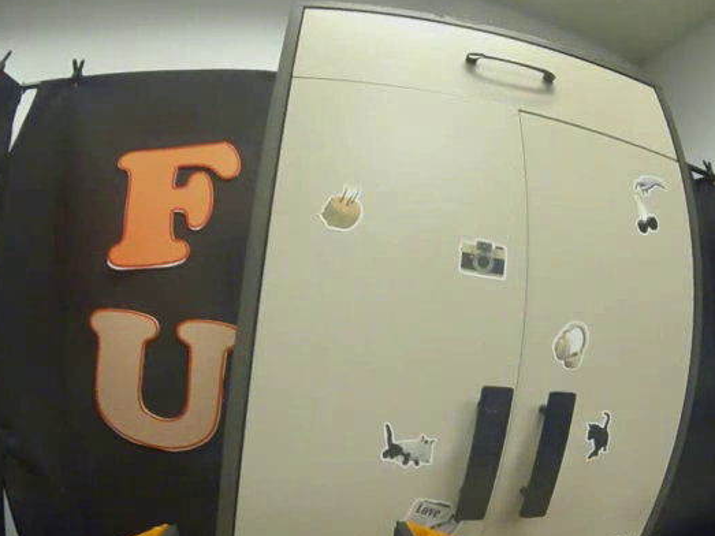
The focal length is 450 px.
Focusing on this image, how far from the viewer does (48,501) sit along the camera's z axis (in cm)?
70.4

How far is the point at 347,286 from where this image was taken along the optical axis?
1.352 feet

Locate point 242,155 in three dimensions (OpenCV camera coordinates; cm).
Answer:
(-26.4, -31.3, 99.3)

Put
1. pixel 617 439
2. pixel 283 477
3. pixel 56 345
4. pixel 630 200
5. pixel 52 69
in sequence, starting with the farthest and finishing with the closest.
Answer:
pixel 52 69, pixel 56 345, pixel 630 200, pixel 617 439, pixel 283 477

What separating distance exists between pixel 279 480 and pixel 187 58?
4.240 feet

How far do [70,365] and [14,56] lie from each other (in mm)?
1160

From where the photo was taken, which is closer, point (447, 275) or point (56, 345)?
point (447, 275)

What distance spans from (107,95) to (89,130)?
156 millimetres

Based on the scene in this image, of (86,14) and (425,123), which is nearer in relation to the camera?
(425,123)

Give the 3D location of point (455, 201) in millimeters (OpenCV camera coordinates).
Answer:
(105, -80, 451)

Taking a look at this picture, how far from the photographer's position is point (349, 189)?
1.441 feet

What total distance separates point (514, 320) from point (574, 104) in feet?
1.266

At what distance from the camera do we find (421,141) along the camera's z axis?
1.533 feet

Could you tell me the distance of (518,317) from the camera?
0.428 m

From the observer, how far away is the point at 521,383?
0.411 metres

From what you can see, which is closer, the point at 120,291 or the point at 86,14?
the point at 120,291

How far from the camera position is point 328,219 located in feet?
1.402

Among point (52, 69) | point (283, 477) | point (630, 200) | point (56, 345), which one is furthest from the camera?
point (52, 69)

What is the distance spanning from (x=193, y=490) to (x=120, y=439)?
210mm

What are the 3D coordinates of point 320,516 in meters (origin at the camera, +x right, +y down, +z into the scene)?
(-0.027, 0.269, 0.357)

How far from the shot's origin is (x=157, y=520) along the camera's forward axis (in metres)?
0.764

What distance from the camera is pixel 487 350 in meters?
0.415

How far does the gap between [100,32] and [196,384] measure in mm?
1331
